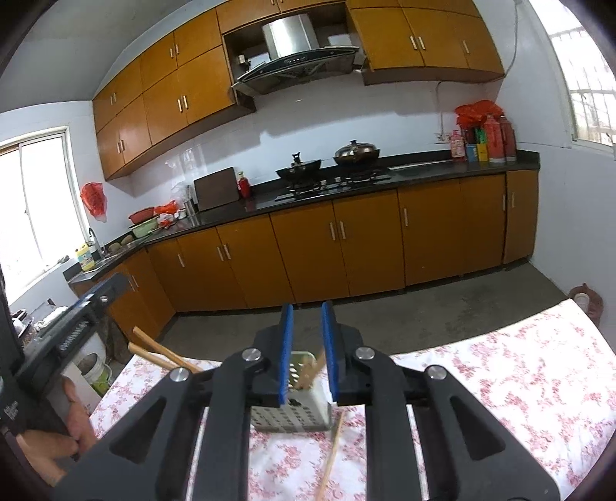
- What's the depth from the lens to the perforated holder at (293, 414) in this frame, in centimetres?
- 26.1 cm
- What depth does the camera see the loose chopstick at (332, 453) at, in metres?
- 0.243 m
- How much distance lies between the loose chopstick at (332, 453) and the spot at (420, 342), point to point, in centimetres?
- 102.2 cm
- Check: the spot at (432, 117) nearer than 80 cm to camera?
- no
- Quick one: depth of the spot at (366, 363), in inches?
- 2.7 in
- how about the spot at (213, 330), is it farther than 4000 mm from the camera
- no
